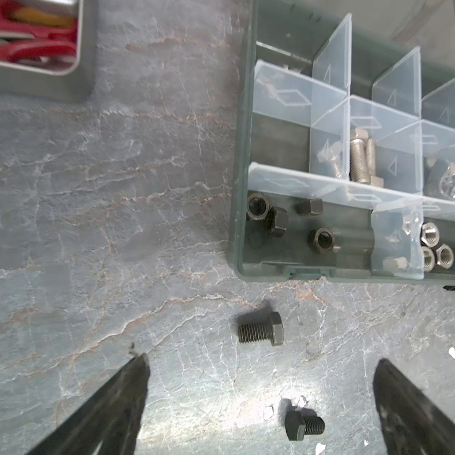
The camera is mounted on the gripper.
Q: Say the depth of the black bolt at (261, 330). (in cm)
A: 19.4 cm
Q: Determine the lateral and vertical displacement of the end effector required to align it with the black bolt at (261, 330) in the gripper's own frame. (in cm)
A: right: 0.2 cm and down: 6.7 cm
